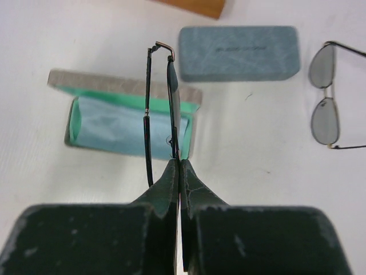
Question: Checking: how far is the closed grey-blue case located at (239, 53) from my camera right now? [inches] Answer in a sentence.
Answer: I'd say 11.4 in.

Question: What depth would a depth sensor at the camera report for pixel (80, 173)? [inches] Answer in a sentence.
Answer: The depth is 11.7 in.

Question: the depth at the open case located at (114, 126)? [inches] Answer in a sentence.
Answer: It's 11.6 in away.

Question: Estimate, in the real 3D scene, the distance from pixel (80, 173) to pixel (197, 33). [inches] Answer in a sentence.
Answer: My estimate is 9.4 in.

Question: How far is pixel (161, 149) from me, looking through this camera? [inches] Answer in a sentence.
Answer: It's roughly 11.9 in from the lens.

Question: Need depth of pixel (299, 132) from the camera. [inches] Tell me briefly.
Answer: Depth: 12.7 in.

